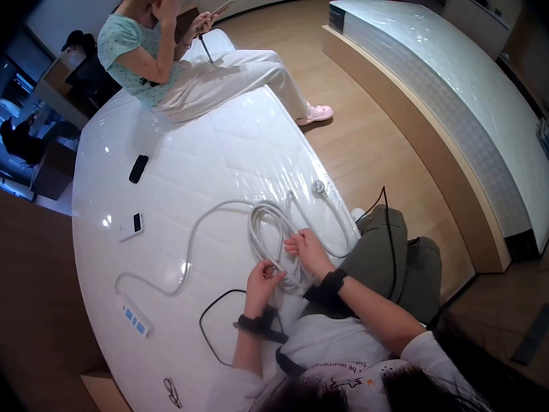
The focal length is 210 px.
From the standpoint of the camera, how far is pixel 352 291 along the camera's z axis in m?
0.33

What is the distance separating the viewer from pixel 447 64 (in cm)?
58.5

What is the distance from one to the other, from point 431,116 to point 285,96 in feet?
2.45

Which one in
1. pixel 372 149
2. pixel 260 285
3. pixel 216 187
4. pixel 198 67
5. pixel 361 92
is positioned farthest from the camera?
pixel 361 92

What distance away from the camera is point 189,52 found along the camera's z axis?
33.81 inches

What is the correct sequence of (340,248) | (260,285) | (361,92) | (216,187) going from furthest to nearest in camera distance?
(361,92)
(216,187)
(340,248)
(260,285)

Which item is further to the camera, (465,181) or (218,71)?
(465,181)

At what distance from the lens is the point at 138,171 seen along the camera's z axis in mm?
660

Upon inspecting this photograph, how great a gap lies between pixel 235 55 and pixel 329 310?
0.95 m

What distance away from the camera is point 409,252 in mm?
488

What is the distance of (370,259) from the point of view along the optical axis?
40.4cm

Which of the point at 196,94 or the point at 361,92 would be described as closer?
the point at 196,94

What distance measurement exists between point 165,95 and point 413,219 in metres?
1.21

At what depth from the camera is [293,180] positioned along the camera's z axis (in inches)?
21.94

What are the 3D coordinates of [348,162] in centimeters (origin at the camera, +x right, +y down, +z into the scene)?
(37.5, -22.7, 101.9)

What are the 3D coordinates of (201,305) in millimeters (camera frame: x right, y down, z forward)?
(-203, 268, 505)

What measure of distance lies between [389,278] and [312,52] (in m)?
1.68

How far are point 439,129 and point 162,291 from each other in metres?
1.34

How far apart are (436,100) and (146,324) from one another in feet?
4.98

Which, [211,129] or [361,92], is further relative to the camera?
[361,92]

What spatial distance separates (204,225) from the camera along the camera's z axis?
1.870ft

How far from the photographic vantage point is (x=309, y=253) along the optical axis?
1.293 ft

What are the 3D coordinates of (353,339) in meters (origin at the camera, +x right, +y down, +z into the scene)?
(0.147, 0.250, 0.319)
